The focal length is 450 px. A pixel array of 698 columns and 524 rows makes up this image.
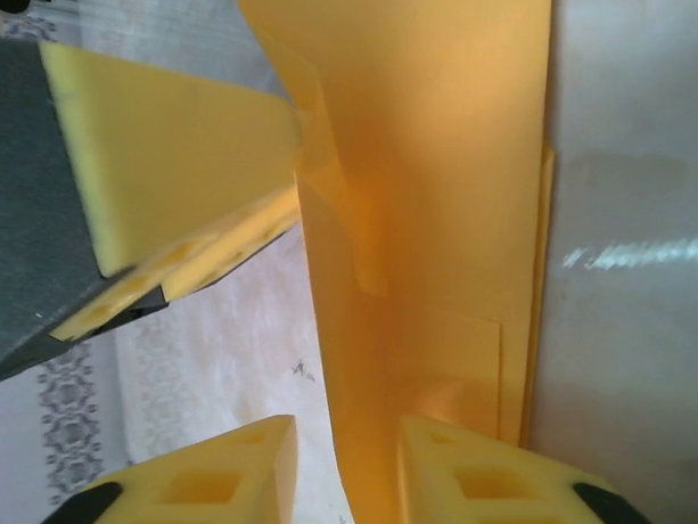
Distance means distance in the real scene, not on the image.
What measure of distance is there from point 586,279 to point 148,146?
7.5 centimetres

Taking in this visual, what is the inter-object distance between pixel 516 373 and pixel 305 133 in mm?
64

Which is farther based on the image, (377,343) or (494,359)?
(377,343)

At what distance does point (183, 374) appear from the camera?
312 mm

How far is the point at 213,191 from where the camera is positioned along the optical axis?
0.08m

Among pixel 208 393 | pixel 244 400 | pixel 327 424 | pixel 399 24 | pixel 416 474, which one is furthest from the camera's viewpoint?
pixel 208 393

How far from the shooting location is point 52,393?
609 millimetres

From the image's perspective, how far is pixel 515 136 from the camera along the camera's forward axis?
0.08 metres

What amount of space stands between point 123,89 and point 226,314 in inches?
6.72

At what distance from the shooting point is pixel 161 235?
0.07 metres

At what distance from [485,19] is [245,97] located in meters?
0.05

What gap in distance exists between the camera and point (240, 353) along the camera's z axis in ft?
0.70

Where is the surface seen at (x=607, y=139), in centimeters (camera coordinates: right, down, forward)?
(4.1, -1.9, 7.1)

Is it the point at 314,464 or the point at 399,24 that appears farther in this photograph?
the point at 314,464

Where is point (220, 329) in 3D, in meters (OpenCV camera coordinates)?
(-0.068, 0.036, 0.237)

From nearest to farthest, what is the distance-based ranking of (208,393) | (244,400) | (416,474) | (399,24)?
1. (416,474)
2. (399,24)
3. (244,400)
4. (208,393)

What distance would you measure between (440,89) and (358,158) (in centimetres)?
2.9

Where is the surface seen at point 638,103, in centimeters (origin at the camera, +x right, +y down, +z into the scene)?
(4.3, -2.4, 6.7)

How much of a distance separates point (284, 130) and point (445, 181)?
37 millimetres

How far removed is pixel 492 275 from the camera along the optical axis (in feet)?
0.30

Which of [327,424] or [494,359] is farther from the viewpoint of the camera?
[327,424]

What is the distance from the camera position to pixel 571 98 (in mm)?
75

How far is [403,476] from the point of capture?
0.09 metres
